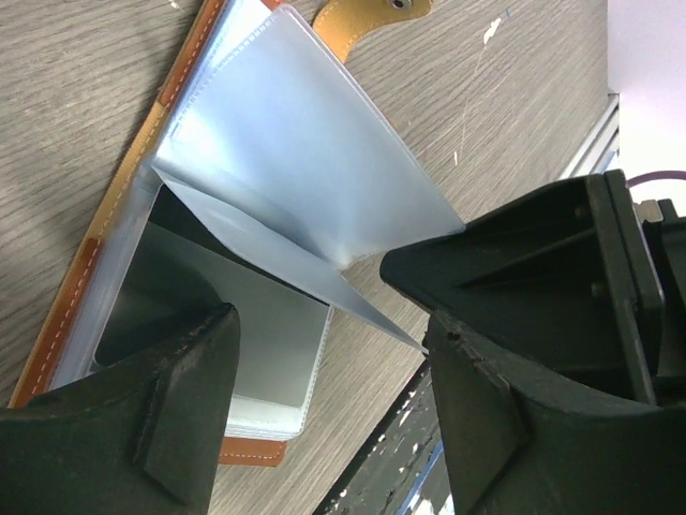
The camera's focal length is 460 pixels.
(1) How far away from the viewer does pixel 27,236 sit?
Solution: 11.7 cm
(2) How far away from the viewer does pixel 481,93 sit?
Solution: 29.3 cm
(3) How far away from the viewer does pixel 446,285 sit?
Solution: 15.8 cm
